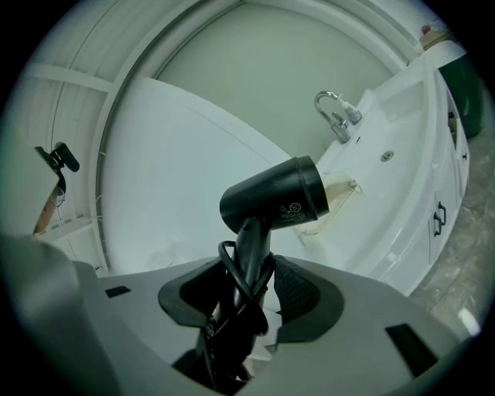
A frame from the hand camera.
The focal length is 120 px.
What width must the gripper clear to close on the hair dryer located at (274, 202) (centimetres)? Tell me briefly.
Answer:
To fit around the hair dryer located at (274, 202), the fingers should spread 6.1 centimetres.
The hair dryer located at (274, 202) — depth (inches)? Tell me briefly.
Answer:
The range from the camera to the hair dryer located at (274, 202) is 4.3 inches.
